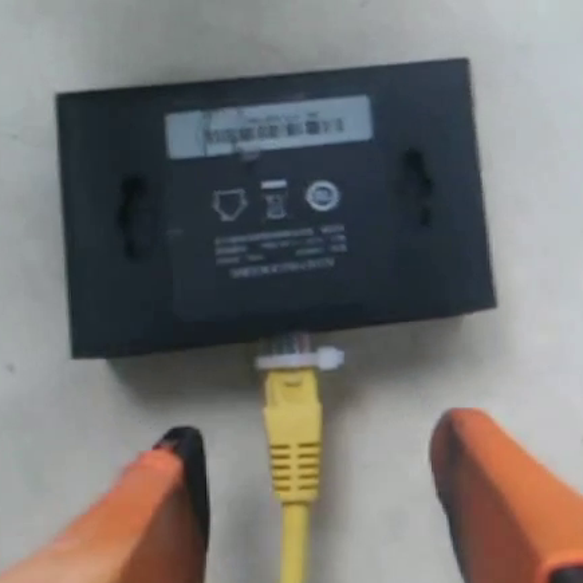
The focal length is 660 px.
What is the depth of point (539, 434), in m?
0.152
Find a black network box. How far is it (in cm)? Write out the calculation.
Position in the image: (249, 208)
Edge pixels: (65, 227), (480, 189)
Size in the image = sqrt((480 - 65)**2 + (227 - 189)**2) = 417 px
Actual size ~ 8.3 cm
Distance = focal length * actual size / size in the image = 660 * 8.3 / 417 = 13.1 cm
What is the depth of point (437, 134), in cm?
13.4
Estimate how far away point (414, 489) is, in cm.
15.0
